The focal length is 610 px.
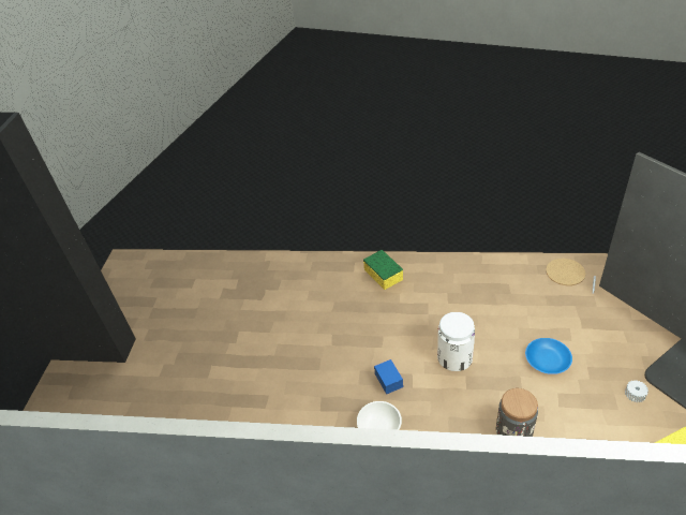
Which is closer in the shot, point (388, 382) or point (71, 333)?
point (388, 382)

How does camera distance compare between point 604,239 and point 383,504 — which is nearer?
point 383,504

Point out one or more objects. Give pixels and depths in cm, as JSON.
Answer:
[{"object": "gear", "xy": [636, 391], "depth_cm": 124.4}, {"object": "sponge", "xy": [383, 269], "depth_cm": 153.8}, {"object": "bowl", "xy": [549, 355], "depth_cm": 134.7}, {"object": "coaster", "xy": [565, 271], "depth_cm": 152.4}]

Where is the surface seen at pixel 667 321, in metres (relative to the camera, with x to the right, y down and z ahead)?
(0.672, 0.132, 1.265)

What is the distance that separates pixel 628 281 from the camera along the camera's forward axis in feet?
4.266

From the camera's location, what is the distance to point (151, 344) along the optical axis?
1.484 metres

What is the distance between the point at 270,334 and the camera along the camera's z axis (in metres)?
1.473

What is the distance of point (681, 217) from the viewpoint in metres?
1.120

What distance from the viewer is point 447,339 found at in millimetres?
1281

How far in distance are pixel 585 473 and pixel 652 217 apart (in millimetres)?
701

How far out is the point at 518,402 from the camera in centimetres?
115.4

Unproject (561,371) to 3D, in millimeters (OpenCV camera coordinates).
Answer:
(464, 243, 1298)

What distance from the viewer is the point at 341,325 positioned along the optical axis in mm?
1471

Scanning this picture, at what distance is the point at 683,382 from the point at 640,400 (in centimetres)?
10.5

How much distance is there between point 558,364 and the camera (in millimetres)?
1329

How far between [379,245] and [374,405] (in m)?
1.617

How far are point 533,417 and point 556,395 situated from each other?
160 mm

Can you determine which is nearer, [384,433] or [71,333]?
[384,433]
